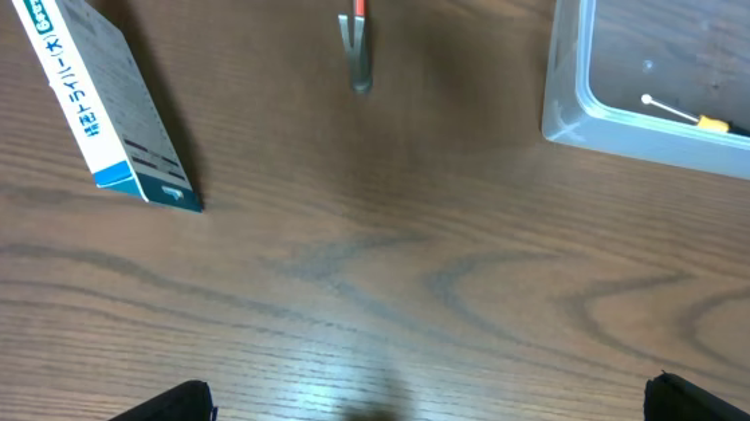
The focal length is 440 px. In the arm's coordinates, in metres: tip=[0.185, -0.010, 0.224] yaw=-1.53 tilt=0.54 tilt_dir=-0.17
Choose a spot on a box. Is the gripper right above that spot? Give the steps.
Box: pixel (81, 44)
Spot straight below the gripper: (391, 308)
Offset right in the image: about -0.185 m
Offset up in the image: about 0.158 m
Image right, in the arm's axes = (cos(yaw), sin(yaw)) = (cos(-1.53), sin(-1.53)) = (0.041, -0.999)
Image up, in the arm's axes = (-sin(yaw), cos(yaw)) = (0.999, 0.041)
Move = offset right * image right + offset up * image up = -0.185 * (0.041, -0.999) + 0.158 * (0.999, 0.041) = (0.150, 0.191) m
New position = tip + move = (0.185, -0.010) + (0.150, 0.191) = (0.335, 0.181) m
Length of the move = sqrt(0.150^2 + 0.191^2) = 0.243 m
Lined up (within 0.02 m)? 0.243 >= 0.02, so no
